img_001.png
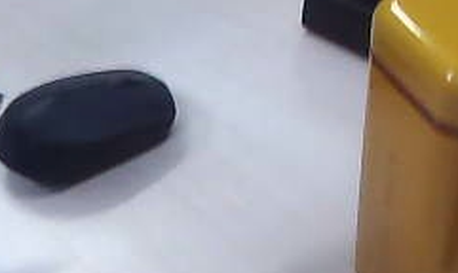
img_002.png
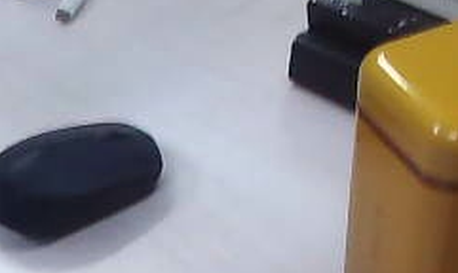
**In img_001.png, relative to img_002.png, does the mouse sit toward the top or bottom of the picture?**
top

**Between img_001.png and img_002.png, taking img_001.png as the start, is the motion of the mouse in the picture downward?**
yes

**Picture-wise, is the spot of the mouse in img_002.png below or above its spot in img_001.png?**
below

